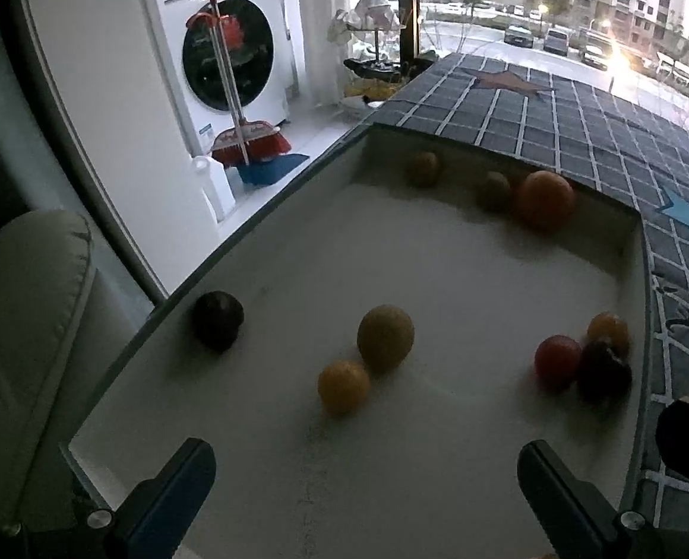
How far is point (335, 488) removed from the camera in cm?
12.7

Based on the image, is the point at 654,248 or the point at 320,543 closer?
the point at 320,543

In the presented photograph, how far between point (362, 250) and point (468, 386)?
101 millimetres

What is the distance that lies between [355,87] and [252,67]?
0.52m

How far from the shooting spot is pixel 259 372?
166 mm

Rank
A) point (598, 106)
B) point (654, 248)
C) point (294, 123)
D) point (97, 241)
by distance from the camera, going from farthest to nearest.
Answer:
point (294, 123), point (97, 241), point (598, 106), point (654, 248)

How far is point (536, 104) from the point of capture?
39.6cm

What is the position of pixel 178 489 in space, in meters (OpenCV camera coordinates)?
(-0.043, 0.051, 0.075)

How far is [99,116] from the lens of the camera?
0.60 m

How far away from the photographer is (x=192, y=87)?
109.8 cm

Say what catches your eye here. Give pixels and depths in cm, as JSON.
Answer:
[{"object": "big orange", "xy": [544, 198], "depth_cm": 20.0}, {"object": "broom", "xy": [249, 138], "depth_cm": 119.1}, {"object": "shallow white box", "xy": [480, 288], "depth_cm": 19.1}, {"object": "yellow fruit", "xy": [386, 336], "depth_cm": 15.0}, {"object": "washing machine", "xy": [255, 52], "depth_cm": 128.4}]

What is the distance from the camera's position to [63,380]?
405mm

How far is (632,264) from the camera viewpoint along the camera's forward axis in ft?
0.58

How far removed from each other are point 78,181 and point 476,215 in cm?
81.3

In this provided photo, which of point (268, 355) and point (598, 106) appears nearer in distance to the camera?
point (268, 355)

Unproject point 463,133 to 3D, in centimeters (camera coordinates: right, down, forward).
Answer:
(11.3, -14.8, 32.9)

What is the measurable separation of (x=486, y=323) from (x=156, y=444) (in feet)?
0.57

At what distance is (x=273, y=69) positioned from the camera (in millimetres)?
1492
